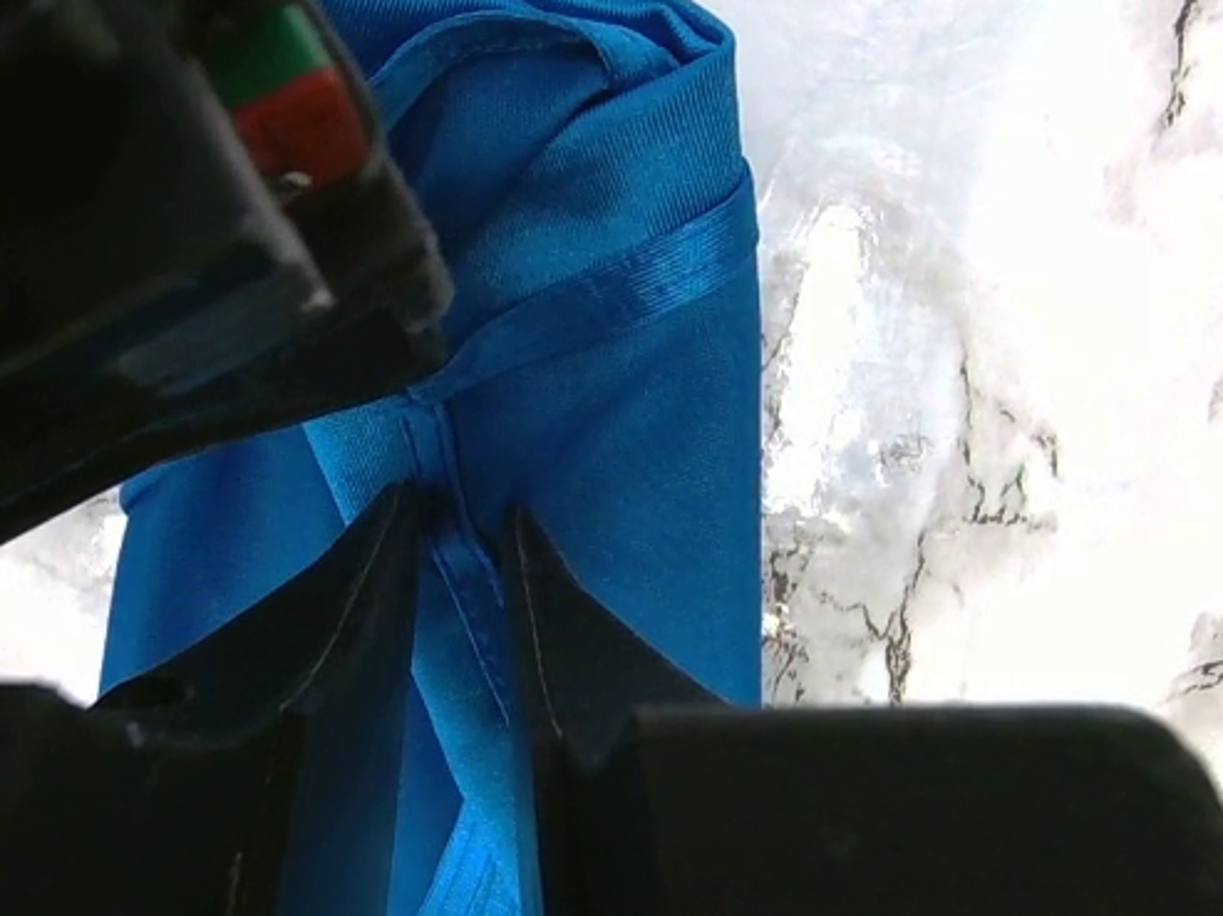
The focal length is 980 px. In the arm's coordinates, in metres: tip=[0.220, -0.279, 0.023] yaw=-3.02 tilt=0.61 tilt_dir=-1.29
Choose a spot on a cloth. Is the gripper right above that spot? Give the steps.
Cloth: at (556, 107)
Spot straight below the gripper: (458, 528)
Error right in the image: about 0.015 m
Error up in the image: about 0.062 m
Image right, in the arm's axes = (cos(yaw), sin(yaw)) = (cos(-3.02), sin(-3.02)) = (-0.993, -0.121)
Image up, in the arm's axes = (-sin(yaw), cos(yaw)) = (0.121, -0.993)
Move = error right * image right + error up * image up = 0.015 * (-0.993, -0.121) + 0.062 * (0.121, -0.993) = (-0.007, -0.063) m
Goal = tip + move = (0.220, -0.279) + (-0.007, -0.063) = (0.213, -0.342) m
Length of the move = sqrt((-0.007)^2 + (-0.063)^2) = 0.063 m
Lined up (within 0.02 m)? 0.063 >= 0.02, so no
